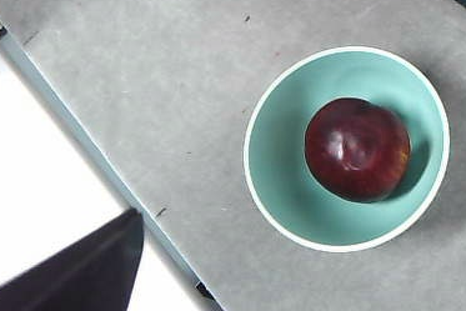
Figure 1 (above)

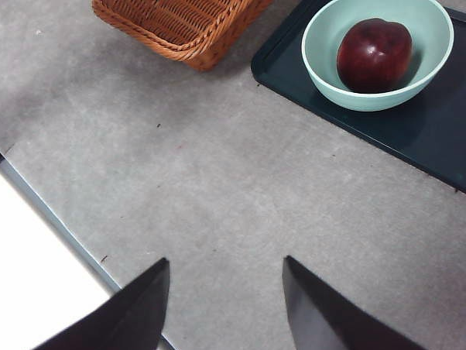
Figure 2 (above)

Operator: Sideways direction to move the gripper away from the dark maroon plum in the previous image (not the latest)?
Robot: left
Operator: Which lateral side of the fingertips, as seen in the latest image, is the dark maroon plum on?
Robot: right
